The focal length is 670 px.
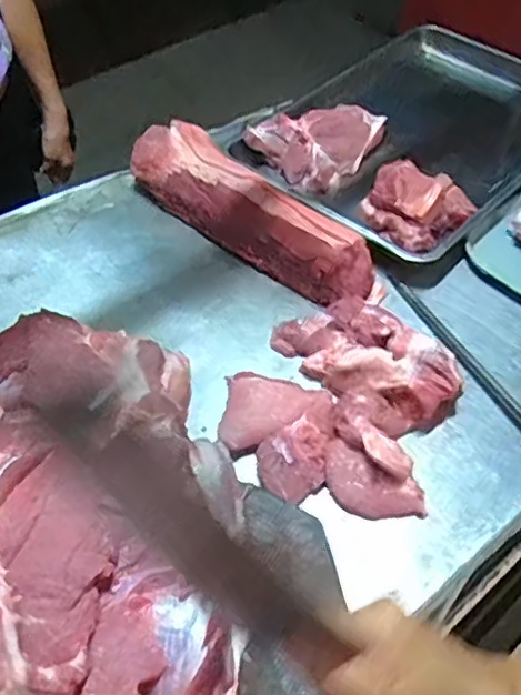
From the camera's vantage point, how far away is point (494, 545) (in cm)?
67.4

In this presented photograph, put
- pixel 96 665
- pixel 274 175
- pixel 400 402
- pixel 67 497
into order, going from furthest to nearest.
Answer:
pixel 274 175 → pixel 400 402 → pixel 67 497 → pixel 96 665

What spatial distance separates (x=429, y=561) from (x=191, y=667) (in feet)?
1.085

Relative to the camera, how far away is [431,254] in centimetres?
89.5

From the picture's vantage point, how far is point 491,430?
2.499 feet

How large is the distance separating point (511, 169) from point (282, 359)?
0.821m

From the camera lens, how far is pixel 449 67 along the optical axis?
129.6 cm

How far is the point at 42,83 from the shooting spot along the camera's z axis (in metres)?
1.186

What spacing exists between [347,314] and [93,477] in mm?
415

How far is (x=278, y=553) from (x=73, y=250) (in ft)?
1.846

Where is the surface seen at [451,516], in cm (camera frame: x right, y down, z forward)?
(19.7, 17.5, 68.5)

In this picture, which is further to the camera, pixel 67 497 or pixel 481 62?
pixel 481 62

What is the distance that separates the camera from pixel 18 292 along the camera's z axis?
87.9cm

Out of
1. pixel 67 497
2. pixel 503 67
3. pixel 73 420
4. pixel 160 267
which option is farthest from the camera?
pixel 503 67

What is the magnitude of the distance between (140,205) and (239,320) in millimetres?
274

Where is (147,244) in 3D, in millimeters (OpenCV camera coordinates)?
(-160, -145, 956)

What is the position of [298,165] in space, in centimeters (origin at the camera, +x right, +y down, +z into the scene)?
(5.8, -27.6, 103.7)

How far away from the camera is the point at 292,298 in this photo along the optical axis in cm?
90.5

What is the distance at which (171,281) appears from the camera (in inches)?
35.67

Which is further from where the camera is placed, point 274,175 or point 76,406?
point 274,175

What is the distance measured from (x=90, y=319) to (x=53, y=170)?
534 mm

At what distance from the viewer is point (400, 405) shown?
74.8cm

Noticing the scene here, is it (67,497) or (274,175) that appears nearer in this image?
(67,497)
